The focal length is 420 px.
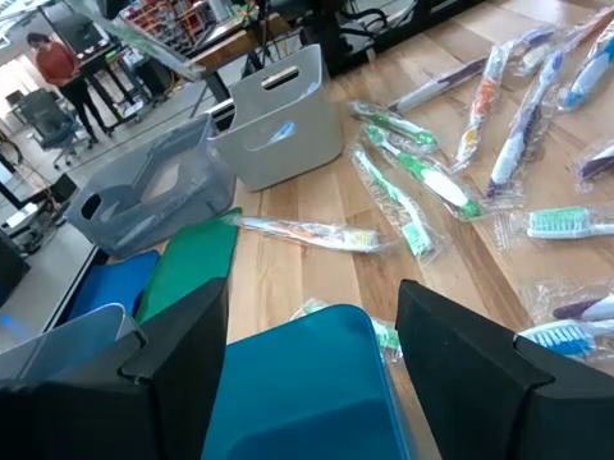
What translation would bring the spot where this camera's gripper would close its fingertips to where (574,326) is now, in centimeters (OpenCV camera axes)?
(12.8, 2.7, 9.9)

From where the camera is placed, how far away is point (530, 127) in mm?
355

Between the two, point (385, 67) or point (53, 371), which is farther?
point (385, 67)

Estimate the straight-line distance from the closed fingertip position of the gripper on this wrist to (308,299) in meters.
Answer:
0.209

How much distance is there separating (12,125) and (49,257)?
6.218ft

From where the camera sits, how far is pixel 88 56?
4606 millimetres

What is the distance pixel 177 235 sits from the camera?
1.600ft

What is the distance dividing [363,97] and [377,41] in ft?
0.576

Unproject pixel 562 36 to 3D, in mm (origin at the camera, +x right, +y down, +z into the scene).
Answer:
(265, -202, 447)

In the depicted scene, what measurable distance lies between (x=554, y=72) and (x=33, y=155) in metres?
5.268

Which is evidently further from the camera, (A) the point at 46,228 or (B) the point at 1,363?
(A) the point at 46,228

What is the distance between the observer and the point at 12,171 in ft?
13.428

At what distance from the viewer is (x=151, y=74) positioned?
539.1cm

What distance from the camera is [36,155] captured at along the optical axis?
4.477 meters

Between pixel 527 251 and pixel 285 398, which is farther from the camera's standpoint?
pixel 527 251

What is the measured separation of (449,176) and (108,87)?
18.257 ft

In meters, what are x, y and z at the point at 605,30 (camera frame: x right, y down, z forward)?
(0.287, -0.192, 0.415)

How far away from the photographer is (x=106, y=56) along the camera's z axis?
4768 millimetres

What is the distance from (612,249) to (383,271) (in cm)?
13.4

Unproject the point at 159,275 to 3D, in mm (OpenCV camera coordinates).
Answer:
(-159, 49, 436)

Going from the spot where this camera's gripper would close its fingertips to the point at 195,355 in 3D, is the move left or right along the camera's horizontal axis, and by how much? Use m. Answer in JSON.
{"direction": "left", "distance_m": 0.025}

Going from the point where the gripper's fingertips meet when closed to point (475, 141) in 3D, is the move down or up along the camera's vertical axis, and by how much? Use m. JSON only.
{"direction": "up", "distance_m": 0.098}

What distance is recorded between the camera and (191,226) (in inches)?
19.31

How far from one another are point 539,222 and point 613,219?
0.127 ft

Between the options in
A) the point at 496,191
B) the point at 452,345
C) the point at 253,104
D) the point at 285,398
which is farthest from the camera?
the point at 253,104

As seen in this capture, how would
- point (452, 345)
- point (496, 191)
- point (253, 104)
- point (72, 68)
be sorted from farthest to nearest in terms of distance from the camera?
1. point (72, 68)
2. point (253, 104)
3. point (496, 191)
4. point (452, 345)

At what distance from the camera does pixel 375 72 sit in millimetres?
626
